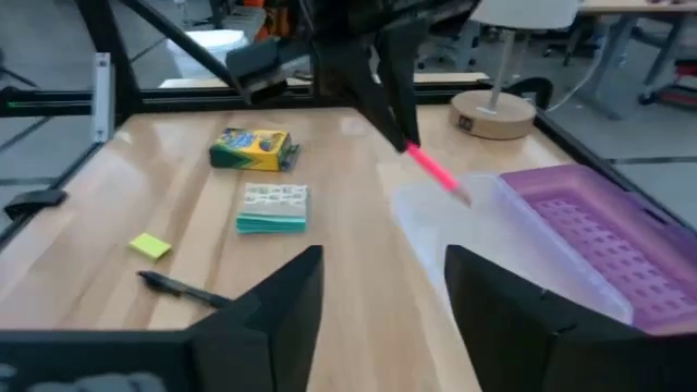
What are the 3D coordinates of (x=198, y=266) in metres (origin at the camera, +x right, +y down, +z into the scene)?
(-0.152, 0.068, 0.352)

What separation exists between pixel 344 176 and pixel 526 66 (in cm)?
374.3

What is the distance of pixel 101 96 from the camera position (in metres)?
0.567

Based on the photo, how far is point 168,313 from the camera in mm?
309

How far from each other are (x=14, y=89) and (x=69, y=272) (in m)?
0.504

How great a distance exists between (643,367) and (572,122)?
3.005 m

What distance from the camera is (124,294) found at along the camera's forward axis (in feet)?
1.059

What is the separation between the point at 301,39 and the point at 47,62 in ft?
12.901

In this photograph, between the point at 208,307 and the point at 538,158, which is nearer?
the point at 208,307

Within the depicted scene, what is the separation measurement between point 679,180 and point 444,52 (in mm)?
2270

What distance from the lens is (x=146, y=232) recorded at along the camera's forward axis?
389mm

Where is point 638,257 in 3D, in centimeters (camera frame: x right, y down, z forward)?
(29.7, 6.1, 36.1)

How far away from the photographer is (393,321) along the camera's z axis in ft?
1.003

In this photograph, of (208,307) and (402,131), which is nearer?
(402,131)

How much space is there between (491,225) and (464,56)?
289.2cm

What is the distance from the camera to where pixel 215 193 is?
0.450 meters

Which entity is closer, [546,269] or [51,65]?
[546,269]

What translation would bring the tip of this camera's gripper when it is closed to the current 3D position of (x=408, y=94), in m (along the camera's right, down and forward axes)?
(0.028, -0.087, 0.123)

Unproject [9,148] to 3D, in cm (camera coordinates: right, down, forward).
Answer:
(-212.9, -31.0, 218.6)

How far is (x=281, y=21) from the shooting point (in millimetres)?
3146

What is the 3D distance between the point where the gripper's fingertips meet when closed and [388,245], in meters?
0.274

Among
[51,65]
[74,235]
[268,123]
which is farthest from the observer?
[51,65]

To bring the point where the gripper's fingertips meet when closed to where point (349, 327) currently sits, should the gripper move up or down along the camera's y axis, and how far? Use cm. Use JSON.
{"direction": "down", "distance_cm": 9.2}

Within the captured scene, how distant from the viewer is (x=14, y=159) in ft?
6.879

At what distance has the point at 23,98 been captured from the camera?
0.627m

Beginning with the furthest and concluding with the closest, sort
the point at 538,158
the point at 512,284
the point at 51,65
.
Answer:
the point at 51,65 > the point at 538,158 > the point at 512,284

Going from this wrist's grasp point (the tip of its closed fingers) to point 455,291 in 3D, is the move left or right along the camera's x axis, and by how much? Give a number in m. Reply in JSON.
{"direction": "right", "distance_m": 0.018}
